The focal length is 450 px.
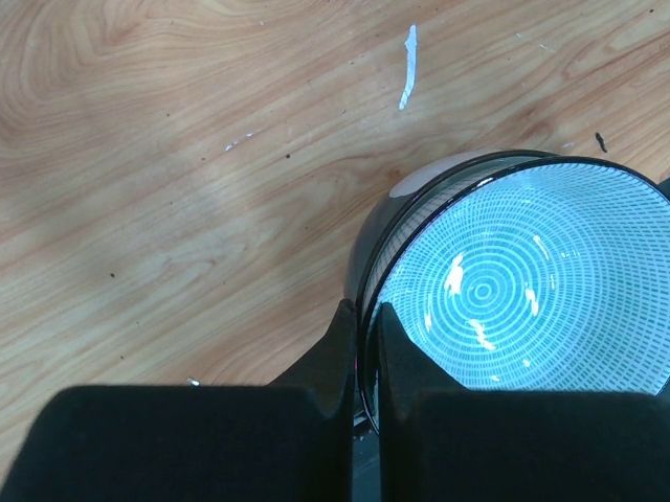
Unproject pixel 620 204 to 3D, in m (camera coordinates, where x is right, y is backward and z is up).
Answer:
(0.092, -0.139, 0.015)

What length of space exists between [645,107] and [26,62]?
26.6cm

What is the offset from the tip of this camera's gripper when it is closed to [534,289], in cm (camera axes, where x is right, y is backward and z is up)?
(6.7, -2.1, 0.5)

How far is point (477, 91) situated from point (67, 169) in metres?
0.172

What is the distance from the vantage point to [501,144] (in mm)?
204

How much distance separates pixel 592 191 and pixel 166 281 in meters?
0.168

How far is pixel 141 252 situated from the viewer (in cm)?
19.4

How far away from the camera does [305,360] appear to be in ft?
0.315

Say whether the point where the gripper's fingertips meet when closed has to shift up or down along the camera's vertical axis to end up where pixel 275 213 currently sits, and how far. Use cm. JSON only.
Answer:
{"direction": "up", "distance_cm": 3.6}

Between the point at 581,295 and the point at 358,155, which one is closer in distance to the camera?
the point at 581,295

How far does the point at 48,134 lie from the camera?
0.586 feet

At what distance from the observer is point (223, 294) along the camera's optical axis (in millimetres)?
202

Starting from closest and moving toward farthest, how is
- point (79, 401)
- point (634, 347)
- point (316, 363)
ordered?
point (79, 401) < point (316, 363) < point (634, 347)

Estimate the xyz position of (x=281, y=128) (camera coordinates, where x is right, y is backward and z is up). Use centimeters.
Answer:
(-2.2, -18.9, 5.1)

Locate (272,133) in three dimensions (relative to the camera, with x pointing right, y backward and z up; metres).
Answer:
(-0.025, -0.189, 0.049)

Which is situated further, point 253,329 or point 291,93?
point 253,329

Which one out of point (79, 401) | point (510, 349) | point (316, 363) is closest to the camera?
point (79, 401)

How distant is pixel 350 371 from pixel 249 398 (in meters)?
0.058

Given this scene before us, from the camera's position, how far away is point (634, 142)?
0.698 feet

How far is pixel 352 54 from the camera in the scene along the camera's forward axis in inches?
7.33

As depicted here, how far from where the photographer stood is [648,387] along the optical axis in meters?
0.144

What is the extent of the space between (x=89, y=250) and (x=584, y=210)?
19.0cm

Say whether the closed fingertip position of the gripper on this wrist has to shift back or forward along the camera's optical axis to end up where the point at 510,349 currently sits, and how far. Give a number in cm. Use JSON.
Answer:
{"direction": "forward", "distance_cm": 2.2}

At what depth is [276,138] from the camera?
0.190 meters

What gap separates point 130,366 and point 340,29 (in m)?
0.169

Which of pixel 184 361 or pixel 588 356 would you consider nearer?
pixel 588 356

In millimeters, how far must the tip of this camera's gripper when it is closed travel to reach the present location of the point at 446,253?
38
